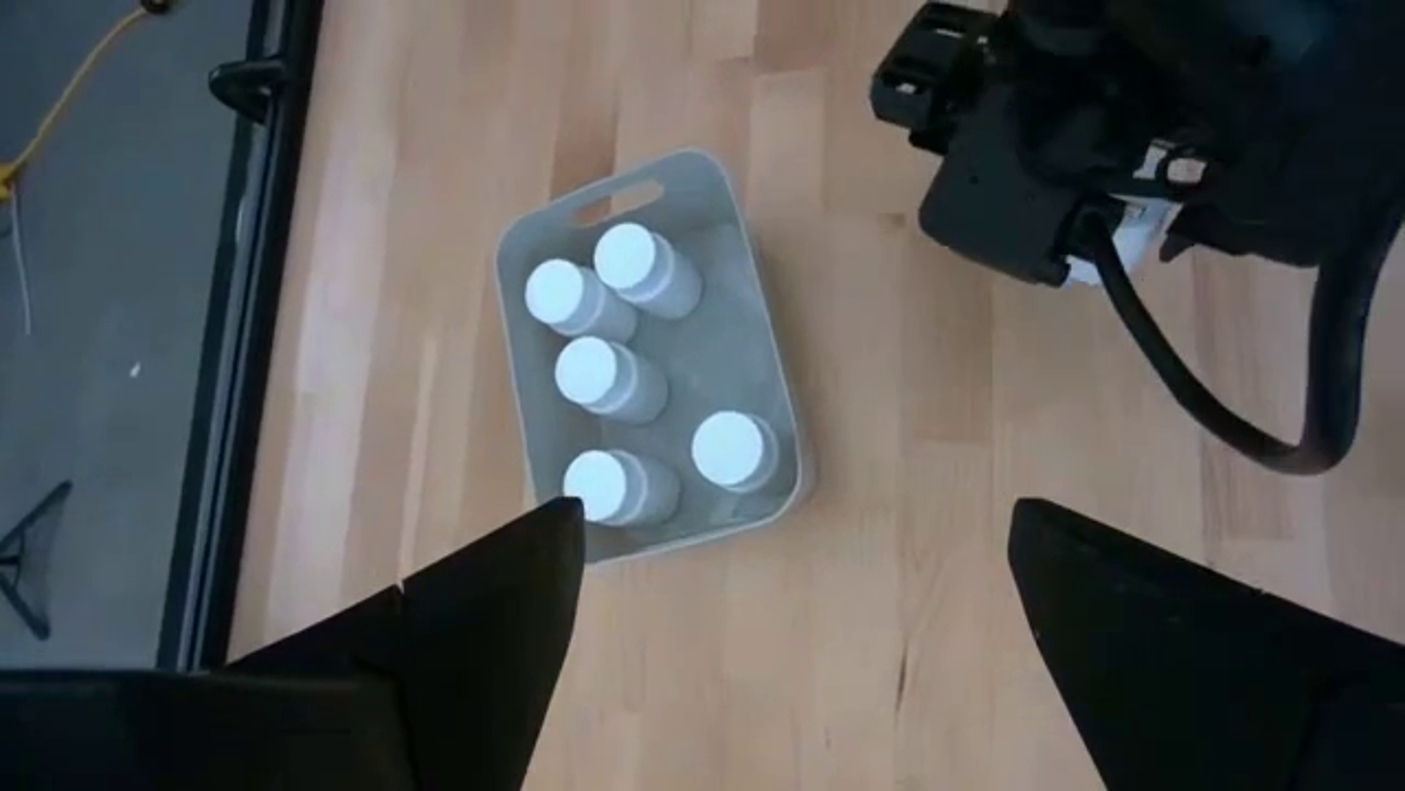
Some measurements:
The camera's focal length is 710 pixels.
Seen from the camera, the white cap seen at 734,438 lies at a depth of 341 mm.
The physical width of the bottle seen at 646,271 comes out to 38 mm.
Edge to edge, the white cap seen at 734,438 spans 42 mm.
